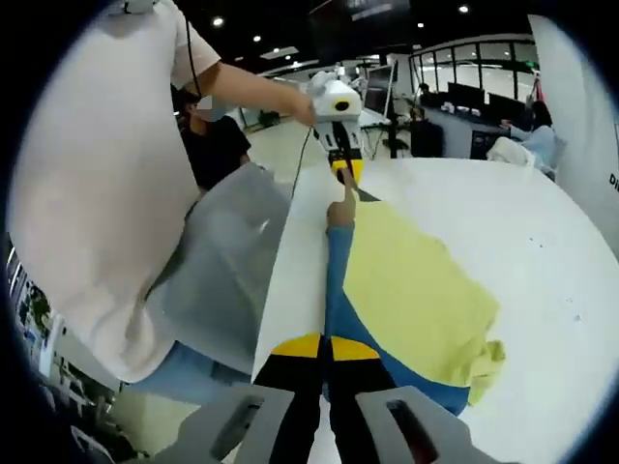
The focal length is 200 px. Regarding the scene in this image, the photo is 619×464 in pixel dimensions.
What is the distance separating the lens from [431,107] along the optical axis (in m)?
2.053

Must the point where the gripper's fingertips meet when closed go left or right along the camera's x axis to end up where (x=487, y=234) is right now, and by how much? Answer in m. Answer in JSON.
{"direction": "right", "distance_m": 0.350}

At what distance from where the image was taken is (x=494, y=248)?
12.03 inches

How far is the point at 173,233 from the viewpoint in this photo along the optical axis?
25.3cm

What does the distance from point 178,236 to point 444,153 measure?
283.5cm

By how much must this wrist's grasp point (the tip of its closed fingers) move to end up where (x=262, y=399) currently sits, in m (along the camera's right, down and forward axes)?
(-0.031, -0.003, -0.076)

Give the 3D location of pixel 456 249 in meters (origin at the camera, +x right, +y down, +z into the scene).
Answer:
(0.258, 0.014, 0.330)

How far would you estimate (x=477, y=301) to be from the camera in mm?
225

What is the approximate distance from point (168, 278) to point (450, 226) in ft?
1.720

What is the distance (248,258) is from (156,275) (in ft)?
0.651

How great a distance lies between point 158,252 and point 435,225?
0.501 metres

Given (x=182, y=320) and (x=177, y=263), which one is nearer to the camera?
(x=182, y=320)

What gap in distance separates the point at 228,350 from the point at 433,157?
2.952m

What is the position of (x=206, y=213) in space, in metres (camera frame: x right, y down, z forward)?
(-0.216, -0.055, 0.343)

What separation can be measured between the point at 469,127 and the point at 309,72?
18.287 ft

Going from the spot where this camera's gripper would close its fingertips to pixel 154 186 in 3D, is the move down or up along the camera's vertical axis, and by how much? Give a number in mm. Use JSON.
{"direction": "up", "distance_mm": 137}

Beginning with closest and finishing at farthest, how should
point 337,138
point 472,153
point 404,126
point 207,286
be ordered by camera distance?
point 207,286 → point 337,138 → point 472,153 → point 404,126

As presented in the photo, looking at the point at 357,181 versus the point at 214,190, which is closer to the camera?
the point at 357,181

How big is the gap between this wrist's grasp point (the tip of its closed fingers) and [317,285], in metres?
0.212

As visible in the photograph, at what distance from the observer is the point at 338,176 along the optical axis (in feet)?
1.015

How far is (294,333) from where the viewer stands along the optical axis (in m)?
0.281

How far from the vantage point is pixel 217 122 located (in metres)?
0.855

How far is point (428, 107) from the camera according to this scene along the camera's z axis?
210.5cm

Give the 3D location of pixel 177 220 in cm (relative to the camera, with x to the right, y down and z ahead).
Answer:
(-22.7, -3.4, 26.7)

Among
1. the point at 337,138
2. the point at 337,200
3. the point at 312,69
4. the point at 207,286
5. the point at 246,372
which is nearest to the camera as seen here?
the point at 246,372

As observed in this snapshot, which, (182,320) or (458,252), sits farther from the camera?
(458,252)

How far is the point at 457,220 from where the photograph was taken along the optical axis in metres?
0.388
